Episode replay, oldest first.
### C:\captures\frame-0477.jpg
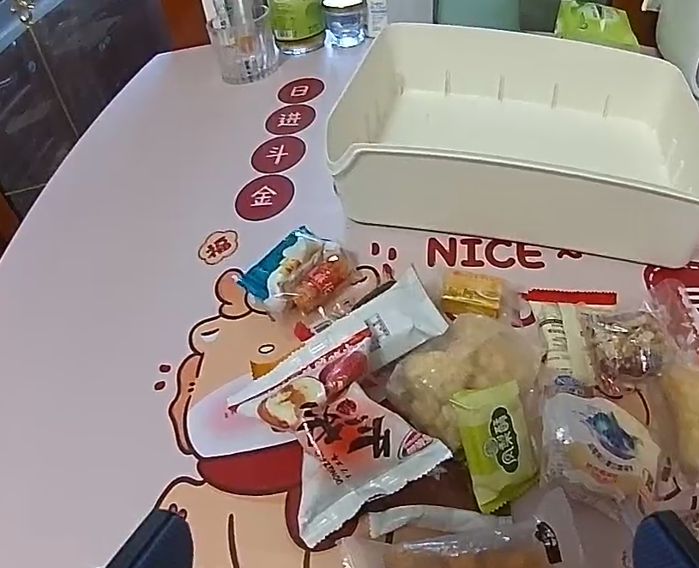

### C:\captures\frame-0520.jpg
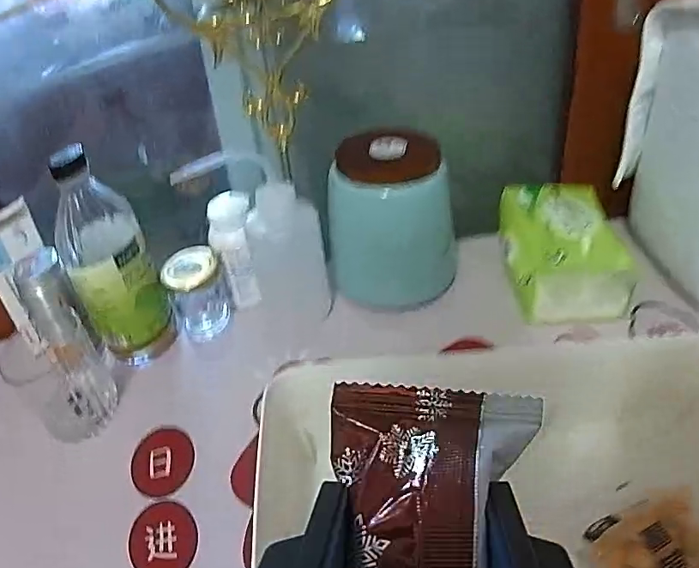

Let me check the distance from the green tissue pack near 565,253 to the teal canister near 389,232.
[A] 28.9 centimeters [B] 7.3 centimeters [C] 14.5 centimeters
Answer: C
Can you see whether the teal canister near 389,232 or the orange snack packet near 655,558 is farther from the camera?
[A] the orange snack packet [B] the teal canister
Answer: B
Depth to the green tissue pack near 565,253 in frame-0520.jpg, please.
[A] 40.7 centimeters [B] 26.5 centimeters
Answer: A
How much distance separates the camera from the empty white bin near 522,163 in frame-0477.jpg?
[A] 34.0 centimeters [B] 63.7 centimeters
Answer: A
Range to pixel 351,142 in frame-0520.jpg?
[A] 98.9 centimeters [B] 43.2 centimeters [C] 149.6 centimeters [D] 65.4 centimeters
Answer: B
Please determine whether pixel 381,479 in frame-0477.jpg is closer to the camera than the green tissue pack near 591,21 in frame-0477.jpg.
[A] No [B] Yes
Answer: B
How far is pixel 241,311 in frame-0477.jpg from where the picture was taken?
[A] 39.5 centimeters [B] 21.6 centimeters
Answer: A
